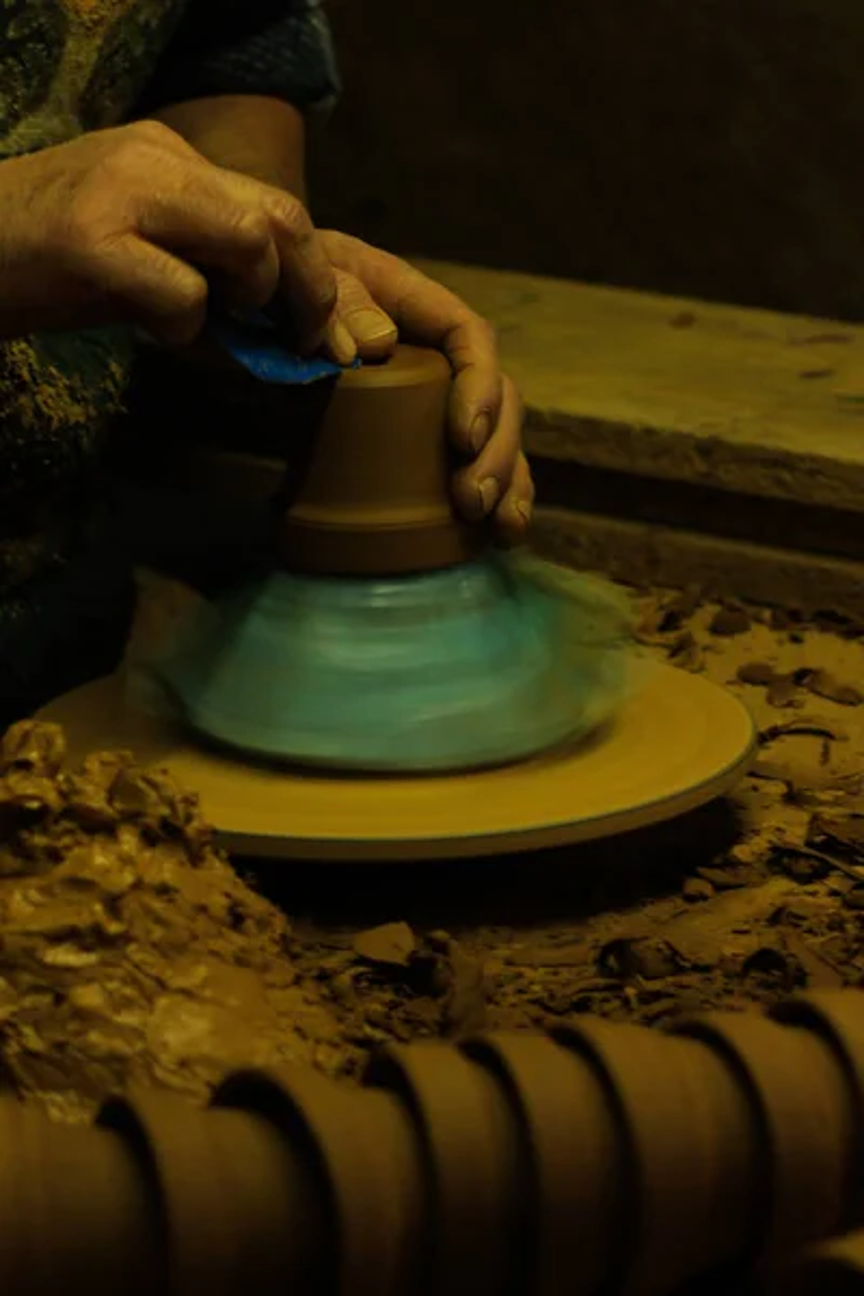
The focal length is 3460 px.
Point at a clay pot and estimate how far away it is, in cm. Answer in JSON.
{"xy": [672, 1152], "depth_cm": 110.2}
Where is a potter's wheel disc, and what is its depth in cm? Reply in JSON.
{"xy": [450, 808], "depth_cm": 143.1}
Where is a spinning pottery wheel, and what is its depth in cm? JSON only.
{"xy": [413, 672], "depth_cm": 148.6}
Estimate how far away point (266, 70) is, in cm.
179.0
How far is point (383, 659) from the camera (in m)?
1.485
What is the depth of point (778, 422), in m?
1.927
